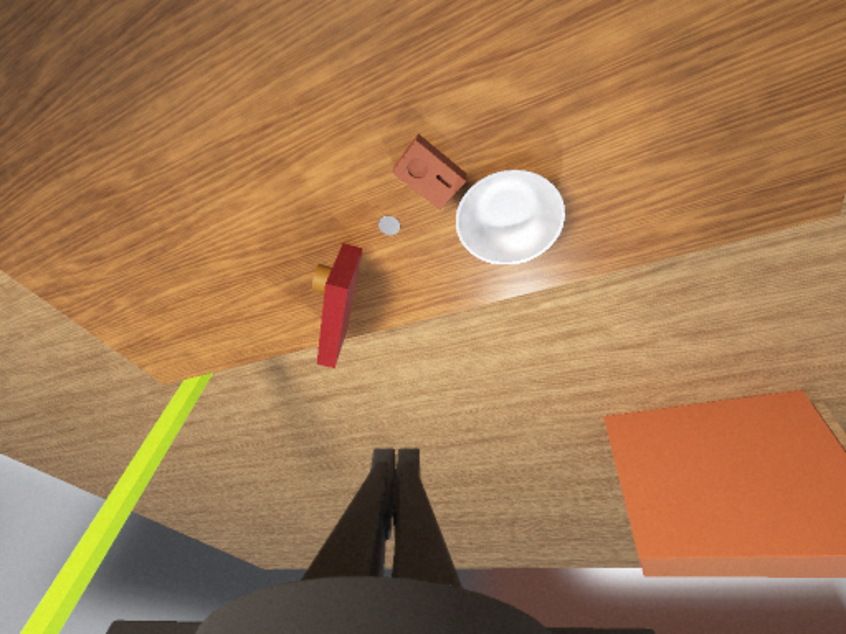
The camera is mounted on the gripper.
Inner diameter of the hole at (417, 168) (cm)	2.1
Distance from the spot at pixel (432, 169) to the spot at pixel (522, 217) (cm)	11.5
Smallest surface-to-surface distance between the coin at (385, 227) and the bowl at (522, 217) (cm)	7.2
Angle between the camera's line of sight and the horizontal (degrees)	45
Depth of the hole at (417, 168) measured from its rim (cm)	0.4
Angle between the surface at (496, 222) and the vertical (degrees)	89
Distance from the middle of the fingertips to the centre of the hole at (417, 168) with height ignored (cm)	5.4
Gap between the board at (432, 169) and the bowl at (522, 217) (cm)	0.8
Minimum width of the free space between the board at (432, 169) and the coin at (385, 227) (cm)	5.0
